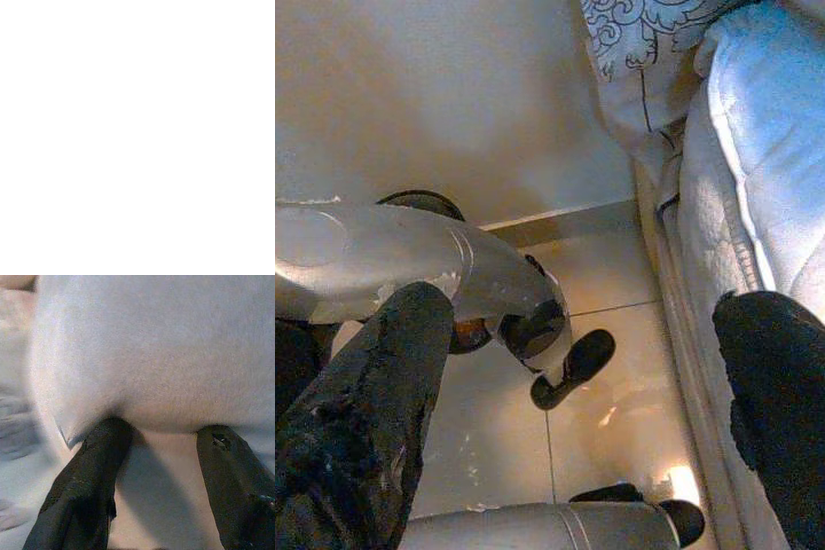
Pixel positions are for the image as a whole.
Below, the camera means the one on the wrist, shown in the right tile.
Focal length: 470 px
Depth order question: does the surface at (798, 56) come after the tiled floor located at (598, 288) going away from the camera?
no

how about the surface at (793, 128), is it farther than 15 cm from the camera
yes

